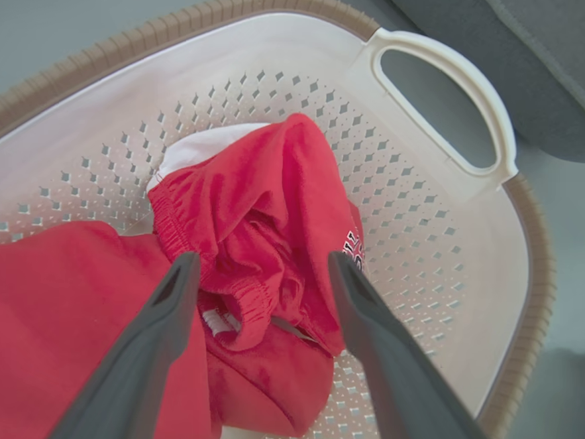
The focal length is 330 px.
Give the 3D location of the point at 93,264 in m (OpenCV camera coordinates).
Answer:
(-0.086, 0.020, 0.134)

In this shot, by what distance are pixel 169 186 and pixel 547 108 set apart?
0.391 m

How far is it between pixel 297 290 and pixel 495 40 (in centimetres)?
33.9

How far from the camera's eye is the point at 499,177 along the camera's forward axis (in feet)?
0.607

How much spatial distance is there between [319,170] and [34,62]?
9.84 inches

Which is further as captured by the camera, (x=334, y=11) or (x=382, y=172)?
(x=382, y=172)

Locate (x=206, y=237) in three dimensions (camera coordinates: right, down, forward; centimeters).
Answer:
(-4.2, 0.9, 15.5)

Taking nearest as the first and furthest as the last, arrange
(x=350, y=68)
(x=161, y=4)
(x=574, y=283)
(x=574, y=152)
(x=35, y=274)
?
(x=35, y=274), (x=350, y=68), (x=161, y=4), (x=574, y=152), (x=574, y=283)

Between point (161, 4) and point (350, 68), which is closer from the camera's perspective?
point (350, 68)

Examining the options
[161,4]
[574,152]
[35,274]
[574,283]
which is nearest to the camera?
[35,274]

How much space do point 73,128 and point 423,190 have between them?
0.656 feet

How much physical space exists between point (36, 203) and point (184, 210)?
0.071m

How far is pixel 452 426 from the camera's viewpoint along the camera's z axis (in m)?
0.054

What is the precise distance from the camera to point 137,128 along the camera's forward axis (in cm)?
16.8

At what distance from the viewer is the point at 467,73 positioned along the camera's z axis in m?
0.168

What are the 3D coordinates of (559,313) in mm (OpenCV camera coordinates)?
(322, 114, 406)

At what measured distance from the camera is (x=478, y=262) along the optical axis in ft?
0.632

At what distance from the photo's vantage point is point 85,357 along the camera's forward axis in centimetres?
11.4

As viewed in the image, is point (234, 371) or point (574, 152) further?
point (574, 152)

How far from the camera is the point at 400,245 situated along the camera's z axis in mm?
237

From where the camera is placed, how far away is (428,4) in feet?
1.188

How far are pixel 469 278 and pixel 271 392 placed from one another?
12.8 cm

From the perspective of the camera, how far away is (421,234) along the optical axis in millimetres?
224
